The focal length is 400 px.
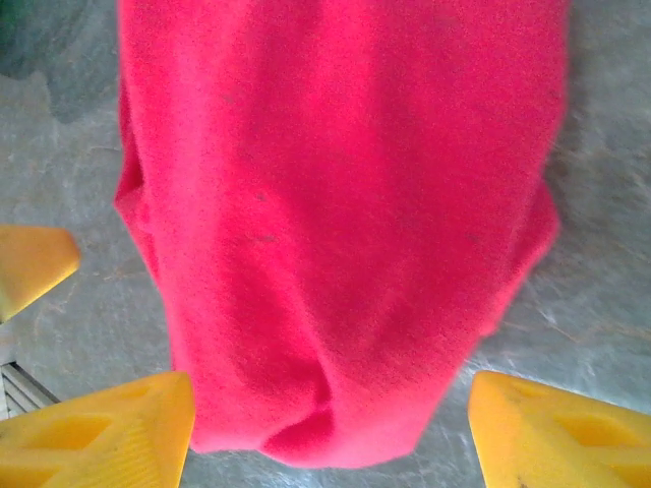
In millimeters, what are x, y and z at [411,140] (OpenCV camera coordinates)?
(21, -26, 103)

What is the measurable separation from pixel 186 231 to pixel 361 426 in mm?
75

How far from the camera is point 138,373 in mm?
326

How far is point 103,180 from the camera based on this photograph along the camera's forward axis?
1.020 feet

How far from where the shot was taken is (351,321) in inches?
4.04

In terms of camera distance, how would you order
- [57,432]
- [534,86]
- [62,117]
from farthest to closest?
[62,117] → [534,86] → [57,432]

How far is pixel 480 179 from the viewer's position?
0.102 meters

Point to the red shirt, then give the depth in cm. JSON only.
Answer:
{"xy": [336, 234], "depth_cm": 10.4}

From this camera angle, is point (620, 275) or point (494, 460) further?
point (620, 275)

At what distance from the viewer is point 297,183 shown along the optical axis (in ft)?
0.341

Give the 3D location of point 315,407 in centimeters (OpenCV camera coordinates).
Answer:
(-0.4, 4.8, 11.4)

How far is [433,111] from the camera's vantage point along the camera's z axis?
0.103 m

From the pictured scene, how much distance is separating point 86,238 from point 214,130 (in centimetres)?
30.0

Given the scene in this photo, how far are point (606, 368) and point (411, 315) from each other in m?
0.075

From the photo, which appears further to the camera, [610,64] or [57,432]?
[610,64]

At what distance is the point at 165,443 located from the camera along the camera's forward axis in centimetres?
7.9

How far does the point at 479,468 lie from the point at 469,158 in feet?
0.420

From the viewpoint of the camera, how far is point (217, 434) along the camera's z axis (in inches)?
4.73
